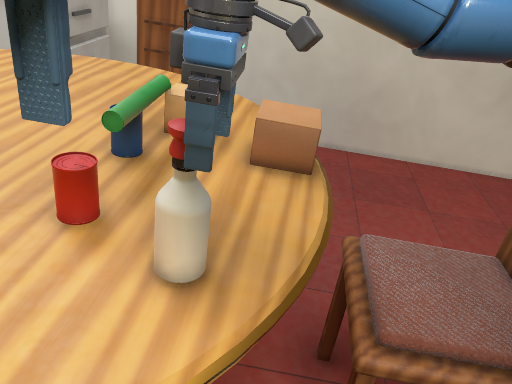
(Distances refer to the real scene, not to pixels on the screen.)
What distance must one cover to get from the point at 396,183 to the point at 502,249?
1643mm

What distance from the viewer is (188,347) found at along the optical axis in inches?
18.19

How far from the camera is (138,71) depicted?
1.389m

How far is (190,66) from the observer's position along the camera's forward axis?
1.321 ft

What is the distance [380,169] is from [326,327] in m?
1.809

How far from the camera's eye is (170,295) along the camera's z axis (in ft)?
1.727

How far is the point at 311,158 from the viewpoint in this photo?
0.859 m

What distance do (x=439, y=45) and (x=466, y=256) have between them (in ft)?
3.115

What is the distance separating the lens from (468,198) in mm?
2765

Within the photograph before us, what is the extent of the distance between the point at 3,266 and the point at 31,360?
160mm

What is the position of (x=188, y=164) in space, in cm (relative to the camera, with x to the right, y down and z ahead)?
(-6.9, -2.8, 43.8)

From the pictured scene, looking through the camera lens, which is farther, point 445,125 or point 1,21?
point 445,125

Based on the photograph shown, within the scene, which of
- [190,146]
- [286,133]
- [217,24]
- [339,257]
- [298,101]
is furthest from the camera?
[298,101]

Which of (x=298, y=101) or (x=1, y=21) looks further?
(x=298, y=101)

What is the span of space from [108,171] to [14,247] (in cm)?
24.6

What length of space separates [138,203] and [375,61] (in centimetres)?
256.0

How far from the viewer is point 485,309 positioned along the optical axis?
3.304 feet

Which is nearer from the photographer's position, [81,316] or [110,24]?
[81,316]

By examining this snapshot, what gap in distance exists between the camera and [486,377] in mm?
882

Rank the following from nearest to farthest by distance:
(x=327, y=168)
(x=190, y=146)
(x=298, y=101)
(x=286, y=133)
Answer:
(x=190, y=146)
(x=286, y=133)
(x=327, y=168)
(x=298, y=101)

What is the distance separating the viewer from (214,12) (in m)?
0.390

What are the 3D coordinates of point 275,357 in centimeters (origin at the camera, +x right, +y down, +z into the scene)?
(6.6, 56.4, 146.2)

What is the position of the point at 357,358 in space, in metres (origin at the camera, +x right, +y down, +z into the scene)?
(0.211, 0.346, 0.892)
